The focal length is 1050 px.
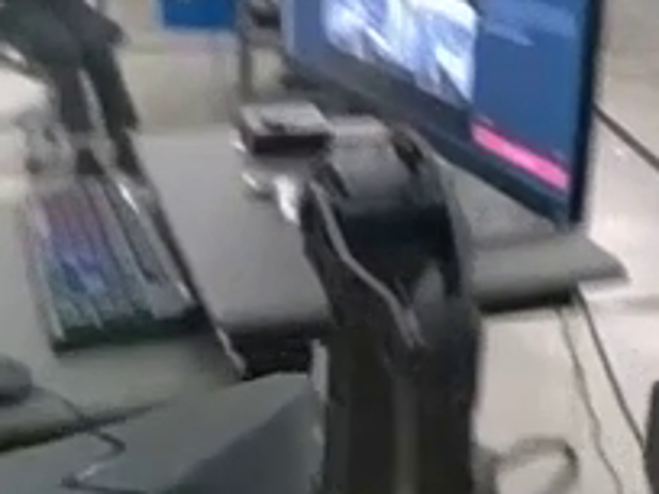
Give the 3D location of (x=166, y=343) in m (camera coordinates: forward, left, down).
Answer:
(1.118, 0.170, 0.103)

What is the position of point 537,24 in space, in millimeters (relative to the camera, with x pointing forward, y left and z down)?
(906, -184, -195)

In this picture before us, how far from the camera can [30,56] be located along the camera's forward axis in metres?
3.755

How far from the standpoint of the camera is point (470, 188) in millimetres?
1314

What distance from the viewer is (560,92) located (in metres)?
0.894

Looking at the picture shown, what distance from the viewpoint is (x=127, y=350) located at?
110.3 centimetres

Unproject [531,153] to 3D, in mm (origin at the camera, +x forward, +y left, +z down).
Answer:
(946, -186, -86)

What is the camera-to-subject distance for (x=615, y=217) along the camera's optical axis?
12.960 ft

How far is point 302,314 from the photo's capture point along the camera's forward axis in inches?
40.75

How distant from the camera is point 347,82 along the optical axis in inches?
51.05

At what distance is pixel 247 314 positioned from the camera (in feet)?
3.397

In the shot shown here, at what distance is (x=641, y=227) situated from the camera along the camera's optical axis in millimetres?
3856
